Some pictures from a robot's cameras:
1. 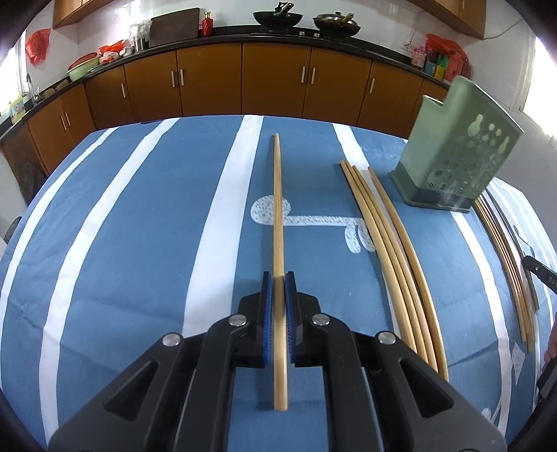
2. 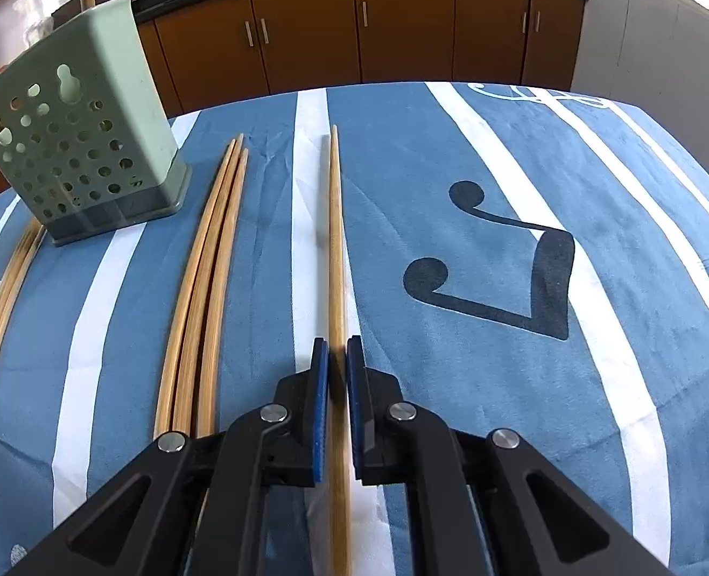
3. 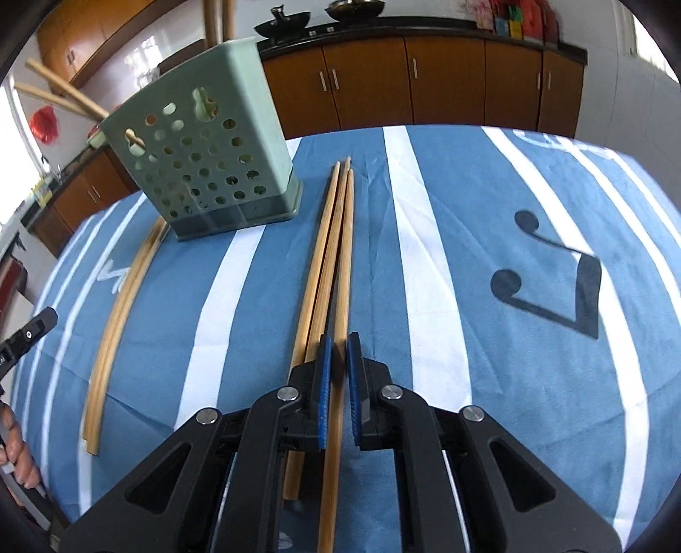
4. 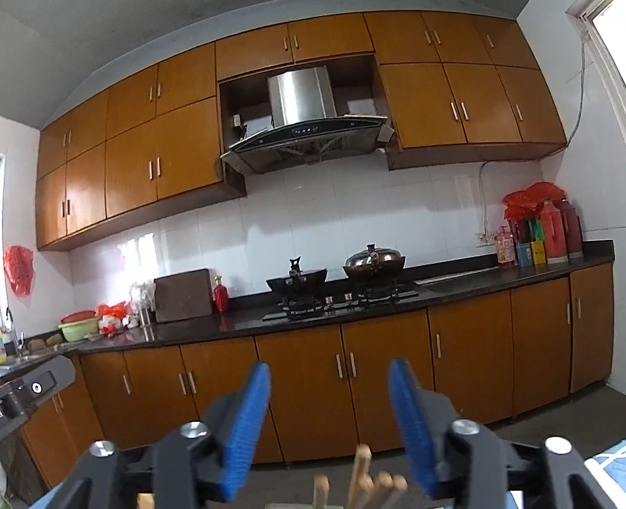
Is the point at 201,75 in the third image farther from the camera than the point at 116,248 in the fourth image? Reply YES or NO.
NO
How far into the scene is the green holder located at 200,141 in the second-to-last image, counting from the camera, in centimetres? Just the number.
14.6
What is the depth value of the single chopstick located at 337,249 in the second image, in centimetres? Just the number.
16.4
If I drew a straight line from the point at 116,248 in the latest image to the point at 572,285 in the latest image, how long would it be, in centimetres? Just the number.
292.6
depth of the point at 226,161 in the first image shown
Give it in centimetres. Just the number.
21.0
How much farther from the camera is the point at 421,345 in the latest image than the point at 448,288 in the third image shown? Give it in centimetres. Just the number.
117.2
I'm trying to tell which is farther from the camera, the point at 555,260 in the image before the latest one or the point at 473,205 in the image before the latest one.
point at 473,205 in the image before the latest one
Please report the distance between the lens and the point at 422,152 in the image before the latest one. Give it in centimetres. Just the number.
24.1
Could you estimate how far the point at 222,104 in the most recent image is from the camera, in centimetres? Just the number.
170.1
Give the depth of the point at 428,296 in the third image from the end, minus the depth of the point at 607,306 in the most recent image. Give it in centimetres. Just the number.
-105.5
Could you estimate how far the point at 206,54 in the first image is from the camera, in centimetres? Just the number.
85.9
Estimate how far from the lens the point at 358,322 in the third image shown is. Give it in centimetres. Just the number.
14.1
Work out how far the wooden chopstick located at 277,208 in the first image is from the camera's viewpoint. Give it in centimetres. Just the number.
16.5
